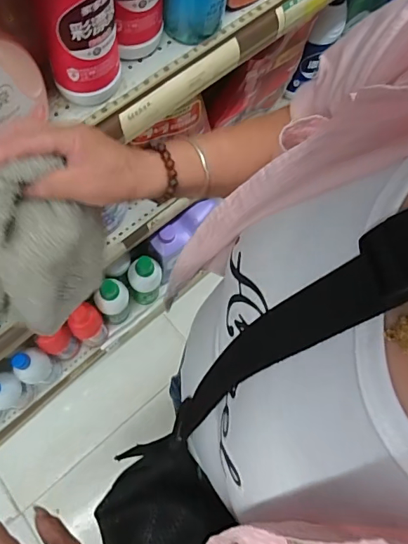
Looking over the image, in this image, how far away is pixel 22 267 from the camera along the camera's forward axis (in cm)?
32.8

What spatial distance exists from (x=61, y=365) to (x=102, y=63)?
31.28 inches

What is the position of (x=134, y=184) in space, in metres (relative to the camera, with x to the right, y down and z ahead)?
(-0.060, -0.074, 0.340)

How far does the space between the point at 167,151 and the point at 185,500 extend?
294mm

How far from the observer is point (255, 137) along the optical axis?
0.387 m

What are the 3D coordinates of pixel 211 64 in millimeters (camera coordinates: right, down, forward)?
(3, -253, 504)

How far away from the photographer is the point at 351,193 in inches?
9.80

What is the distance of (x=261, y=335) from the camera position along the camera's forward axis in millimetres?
262

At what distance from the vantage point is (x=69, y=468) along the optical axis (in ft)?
3.930

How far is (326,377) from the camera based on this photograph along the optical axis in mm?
224

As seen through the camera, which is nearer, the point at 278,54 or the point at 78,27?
the point at 78,27

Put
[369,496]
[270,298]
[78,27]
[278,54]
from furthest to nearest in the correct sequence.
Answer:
[278,54] > [78,27] > [270,298] > [369,496]

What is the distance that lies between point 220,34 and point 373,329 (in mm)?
436

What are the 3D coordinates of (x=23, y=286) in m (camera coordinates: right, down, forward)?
(-0.151, 0.009, 0.342)

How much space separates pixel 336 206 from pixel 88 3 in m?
0.272

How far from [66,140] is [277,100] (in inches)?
25.78

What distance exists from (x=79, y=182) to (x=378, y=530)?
10.44 inches

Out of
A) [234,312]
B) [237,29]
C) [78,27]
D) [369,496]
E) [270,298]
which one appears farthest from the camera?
[237,29]

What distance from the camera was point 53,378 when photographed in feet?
3.323

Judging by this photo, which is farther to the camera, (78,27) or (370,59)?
(78,27)

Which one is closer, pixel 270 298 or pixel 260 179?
pixel 270 298

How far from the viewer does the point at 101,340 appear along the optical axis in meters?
1.056

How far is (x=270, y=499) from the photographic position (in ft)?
0.744
